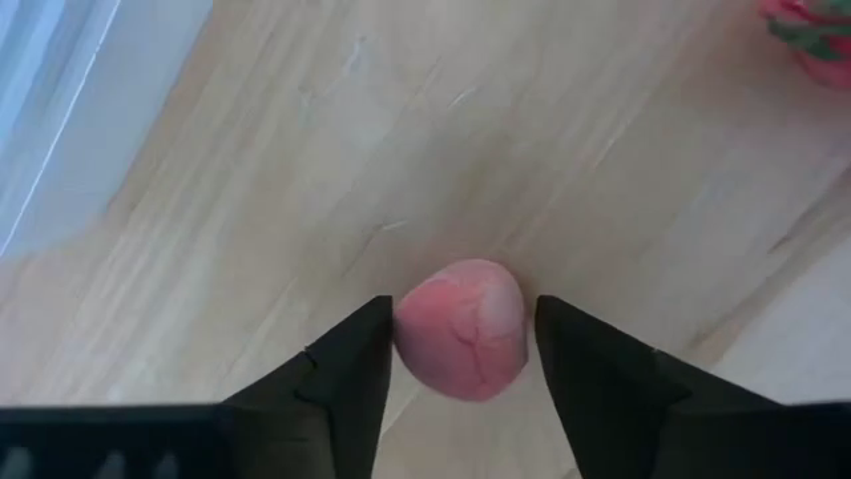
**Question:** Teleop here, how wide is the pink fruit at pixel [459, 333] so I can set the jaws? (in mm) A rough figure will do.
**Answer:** 29 millimetres

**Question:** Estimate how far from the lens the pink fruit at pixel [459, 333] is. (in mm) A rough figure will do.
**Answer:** 92 millimetres

